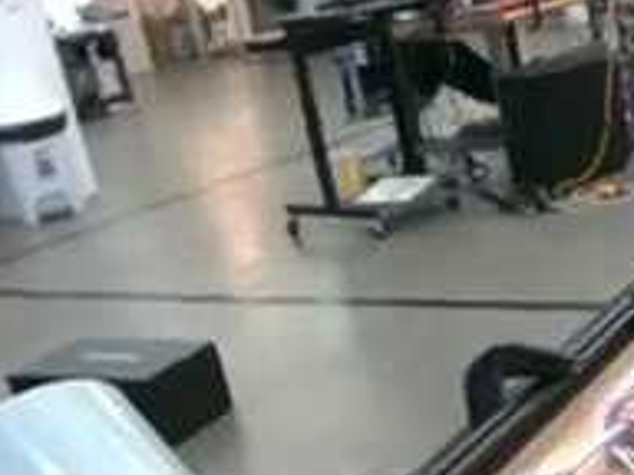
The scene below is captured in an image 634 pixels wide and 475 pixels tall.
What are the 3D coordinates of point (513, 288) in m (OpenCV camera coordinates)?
(0.644, 0.166, 3.499)

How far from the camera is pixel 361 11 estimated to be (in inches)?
165.01

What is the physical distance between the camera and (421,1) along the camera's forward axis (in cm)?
422.7

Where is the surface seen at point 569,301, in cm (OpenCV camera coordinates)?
(77.9, 19.7, 326.7)

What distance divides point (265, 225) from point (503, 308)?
1912mm

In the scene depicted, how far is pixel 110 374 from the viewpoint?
3.109 m

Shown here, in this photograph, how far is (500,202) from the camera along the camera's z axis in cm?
453.0

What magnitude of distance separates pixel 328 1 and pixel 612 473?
149.12 inches

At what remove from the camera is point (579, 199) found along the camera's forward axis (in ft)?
14.448

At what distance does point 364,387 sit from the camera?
3023 mm

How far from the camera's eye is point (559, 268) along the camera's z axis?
3.576m

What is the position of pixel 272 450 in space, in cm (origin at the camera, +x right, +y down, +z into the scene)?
(-9.9, 53.4, 277.2)

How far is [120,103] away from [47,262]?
1.642 metres

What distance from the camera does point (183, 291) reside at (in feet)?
14.291

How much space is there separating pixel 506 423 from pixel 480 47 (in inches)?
175.11

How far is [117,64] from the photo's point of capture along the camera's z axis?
245.72 inches
